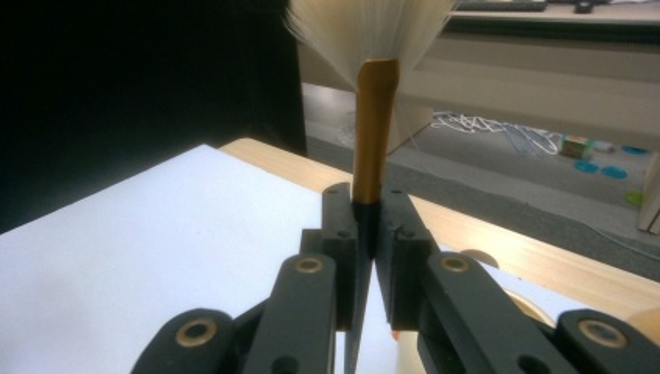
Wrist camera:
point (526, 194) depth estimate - 1.64 metres
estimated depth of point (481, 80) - 1.49 metres
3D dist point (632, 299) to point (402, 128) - 1.72 metres
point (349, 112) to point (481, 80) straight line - 1.18 metres
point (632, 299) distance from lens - 0.34 metres
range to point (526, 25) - 0.88 metres
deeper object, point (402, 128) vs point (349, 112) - Point (349, 112)
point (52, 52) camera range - 0.97 metres
